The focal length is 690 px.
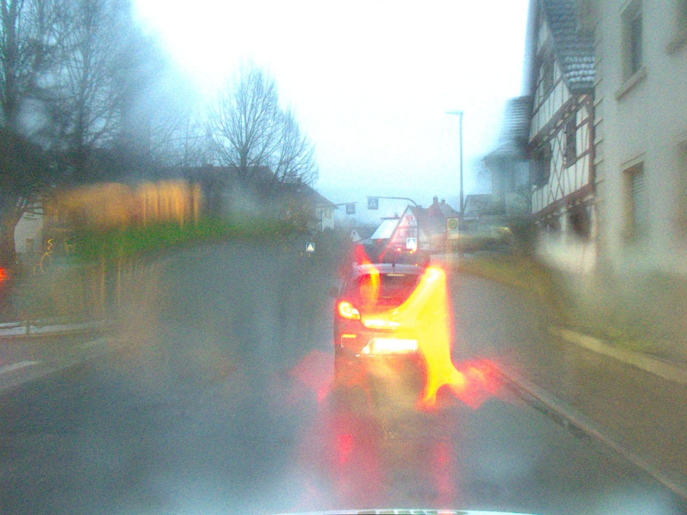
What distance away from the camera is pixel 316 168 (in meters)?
39.6

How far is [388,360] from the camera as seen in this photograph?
8480 millimetres

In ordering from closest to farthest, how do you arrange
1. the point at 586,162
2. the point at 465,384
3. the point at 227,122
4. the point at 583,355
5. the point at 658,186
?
1. the point at 465,384
2. the point at 658,186
3. the point at 583,355
4. the point at 586,162
5. the point at 227,122

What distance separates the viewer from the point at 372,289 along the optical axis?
8.64 m

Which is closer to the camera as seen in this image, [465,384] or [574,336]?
[465,384]

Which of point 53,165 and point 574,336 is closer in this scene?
point 574,336

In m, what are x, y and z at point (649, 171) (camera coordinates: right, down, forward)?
(5.19, -1.39, 11.54)

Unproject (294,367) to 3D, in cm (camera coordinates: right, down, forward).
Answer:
(-60, 127, 848)

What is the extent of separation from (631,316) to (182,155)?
17.6 m

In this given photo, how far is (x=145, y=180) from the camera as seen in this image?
965 inches

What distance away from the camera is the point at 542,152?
2143cm

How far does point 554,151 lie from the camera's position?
63.8ft

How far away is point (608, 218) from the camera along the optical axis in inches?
516

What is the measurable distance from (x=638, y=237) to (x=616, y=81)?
115 inches

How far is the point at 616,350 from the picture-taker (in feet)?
33.9

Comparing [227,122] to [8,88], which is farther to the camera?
[227,122]

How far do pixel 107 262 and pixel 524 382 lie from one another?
23440mm

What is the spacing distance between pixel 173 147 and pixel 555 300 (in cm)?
1321

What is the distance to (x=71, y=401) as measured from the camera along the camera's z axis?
750cm

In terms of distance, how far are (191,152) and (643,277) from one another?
56.5 feet

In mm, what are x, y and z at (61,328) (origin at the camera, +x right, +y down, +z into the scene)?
(-5475, 1327, 13778)

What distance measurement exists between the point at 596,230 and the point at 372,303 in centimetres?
844

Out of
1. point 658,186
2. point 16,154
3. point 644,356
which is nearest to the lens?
point 644,356
